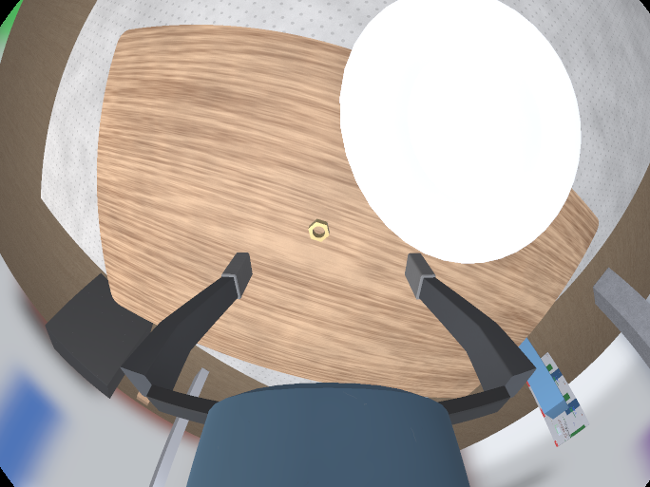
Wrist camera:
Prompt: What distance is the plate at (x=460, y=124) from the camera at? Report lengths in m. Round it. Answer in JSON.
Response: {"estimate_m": 0.16}

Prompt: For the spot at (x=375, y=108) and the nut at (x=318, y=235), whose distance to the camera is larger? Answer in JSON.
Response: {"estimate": "nut at (x=318, y=235)"}

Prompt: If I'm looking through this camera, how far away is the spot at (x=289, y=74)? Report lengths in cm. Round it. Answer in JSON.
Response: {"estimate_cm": 16}

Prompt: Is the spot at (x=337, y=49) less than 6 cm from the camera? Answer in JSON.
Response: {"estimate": false}

